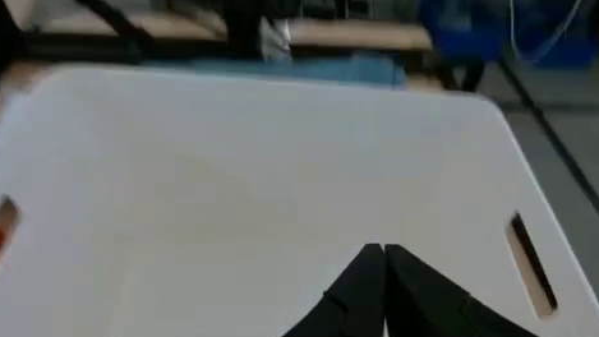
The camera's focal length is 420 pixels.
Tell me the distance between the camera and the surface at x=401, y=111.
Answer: 14.6 inches
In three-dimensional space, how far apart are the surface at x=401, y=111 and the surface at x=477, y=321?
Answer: 12.8 inches
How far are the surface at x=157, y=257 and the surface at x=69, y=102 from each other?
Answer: 7.3 inches
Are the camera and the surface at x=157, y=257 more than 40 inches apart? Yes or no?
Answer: no
